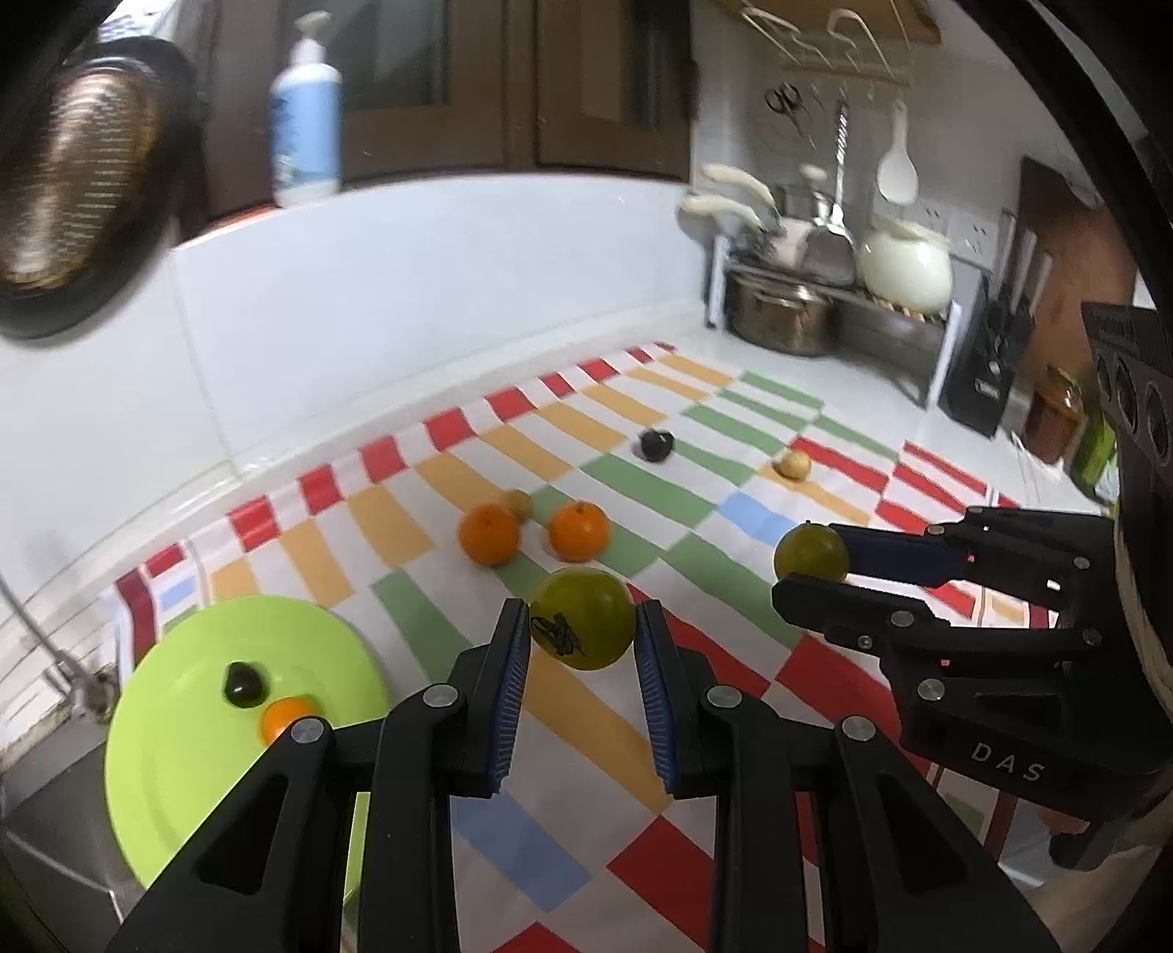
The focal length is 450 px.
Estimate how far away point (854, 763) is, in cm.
5.5
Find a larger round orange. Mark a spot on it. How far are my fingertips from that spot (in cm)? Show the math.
Where the fingertips would meet: pixel (580, 615), depth: about 13.1 cm
Larger round orange: pixel (580, 527), depth: about 28.3 cm
Ahead = object depth - fingertip depth = 28.3 - 13.1 = 15.2 cm
Right of the fingertips: about 0.0 cm
Down from the fingertips: about -1.6 cm
Straight-line distance = sqrt(ahead^2 + right^2 + down^2) = sqrt(15.2^2 + 0.0^2 + (-1.6)^2) = 15.3 cm
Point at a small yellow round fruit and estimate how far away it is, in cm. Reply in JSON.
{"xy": [812, 547], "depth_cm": 14.4}
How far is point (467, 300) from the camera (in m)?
0.408
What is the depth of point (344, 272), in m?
0.304
